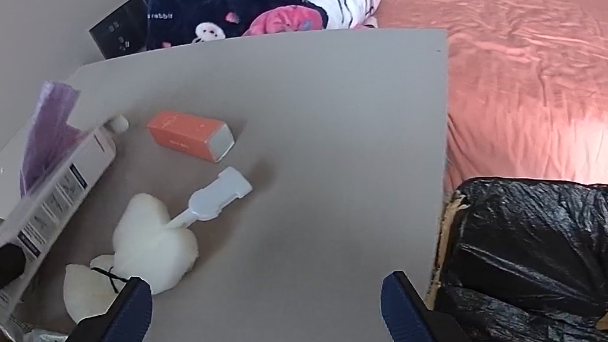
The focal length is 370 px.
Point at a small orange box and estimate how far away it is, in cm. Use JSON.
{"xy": [206, 138], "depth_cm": 21.6}
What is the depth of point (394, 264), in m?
0.149
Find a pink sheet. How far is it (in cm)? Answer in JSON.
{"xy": [547, 82], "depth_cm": 56.4}
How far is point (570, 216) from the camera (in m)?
0.227
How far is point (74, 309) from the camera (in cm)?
15.4
